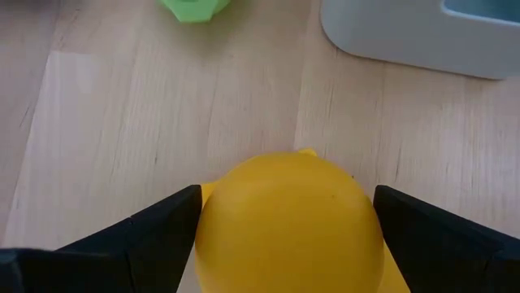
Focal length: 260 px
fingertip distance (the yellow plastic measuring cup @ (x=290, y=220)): 2.2 centimeters
